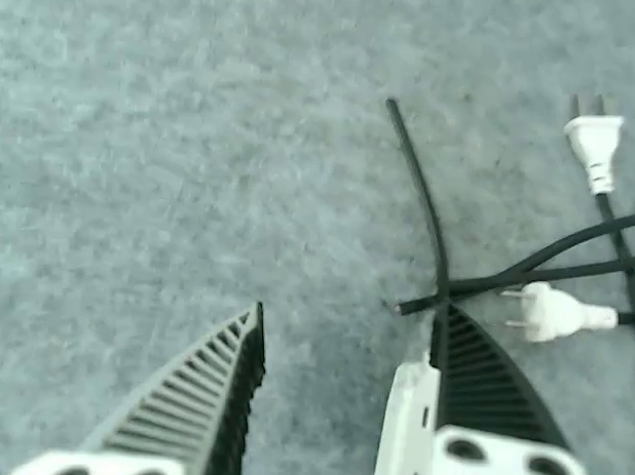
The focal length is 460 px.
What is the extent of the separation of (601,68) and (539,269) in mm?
134

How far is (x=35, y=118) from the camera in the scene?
8.37 inches

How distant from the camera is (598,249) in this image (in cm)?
21.7

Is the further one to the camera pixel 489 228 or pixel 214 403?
pixel 489 228

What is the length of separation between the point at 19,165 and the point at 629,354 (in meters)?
0.28

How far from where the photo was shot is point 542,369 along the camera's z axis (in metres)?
0.20

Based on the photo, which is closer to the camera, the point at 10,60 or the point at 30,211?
the point at 30,211

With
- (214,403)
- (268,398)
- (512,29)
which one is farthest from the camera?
(512,29)

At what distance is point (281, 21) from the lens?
0.25 metres

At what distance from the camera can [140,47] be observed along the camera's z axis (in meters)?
0.23

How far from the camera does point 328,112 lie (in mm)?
231

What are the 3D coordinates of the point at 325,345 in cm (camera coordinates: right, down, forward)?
(0.3, 4.4, 18.9)

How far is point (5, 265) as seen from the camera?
0.617 feet

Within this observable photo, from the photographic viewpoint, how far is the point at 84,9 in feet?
0.79

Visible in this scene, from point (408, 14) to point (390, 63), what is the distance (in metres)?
0.04

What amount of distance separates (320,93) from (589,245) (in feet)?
0.48

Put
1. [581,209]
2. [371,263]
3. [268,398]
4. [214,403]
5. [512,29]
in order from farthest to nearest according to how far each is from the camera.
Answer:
[512,29], [581,209], [371,263], [268,398], [214,403]

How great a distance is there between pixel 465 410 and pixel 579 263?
15.7 cm

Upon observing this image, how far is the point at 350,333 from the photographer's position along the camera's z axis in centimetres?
19.1

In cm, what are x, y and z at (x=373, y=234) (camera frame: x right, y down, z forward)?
(2.5, -0.1, 20.8)

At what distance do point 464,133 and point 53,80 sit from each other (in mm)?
202

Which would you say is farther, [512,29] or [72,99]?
[512,29]

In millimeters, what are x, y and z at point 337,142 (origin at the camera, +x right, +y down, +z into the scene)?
(10, -46, 224)
